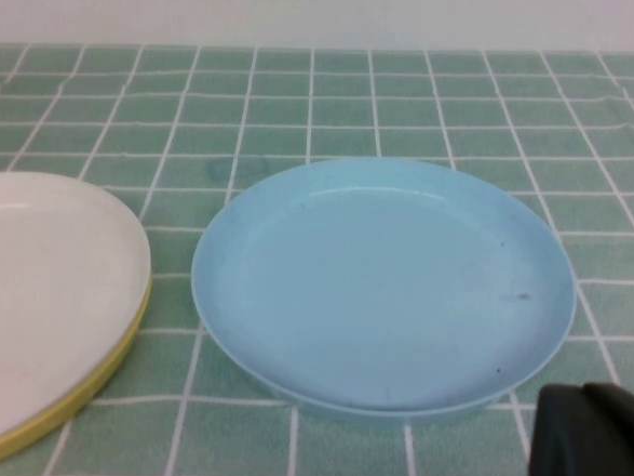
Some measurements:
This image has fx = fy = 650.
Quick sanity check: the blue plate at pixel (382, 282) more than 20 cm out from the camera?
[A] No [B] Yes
B
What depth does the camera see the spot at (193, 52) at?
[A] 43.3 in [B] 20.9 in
B
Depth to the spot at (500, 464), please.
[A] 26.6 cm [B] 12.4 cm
A
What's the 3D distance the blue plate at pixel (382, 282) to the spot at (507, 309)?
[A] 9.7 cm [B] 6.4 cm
B
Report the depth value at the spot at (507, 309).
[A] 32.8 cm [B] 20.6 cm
A
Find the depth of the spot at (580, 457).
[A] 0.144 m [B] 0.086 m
B
